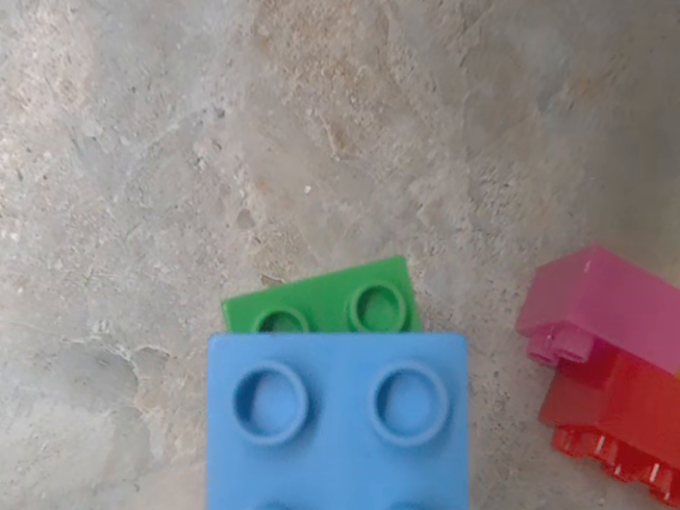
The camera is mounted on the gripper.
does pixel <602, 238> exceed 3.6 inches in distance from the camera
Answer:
Yep
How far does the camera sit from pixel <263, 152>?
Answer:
About 8.0 inches from the camera.
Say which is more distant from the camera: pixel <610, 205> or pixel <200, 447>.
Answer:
Pixel <610, 205> sits farther back.
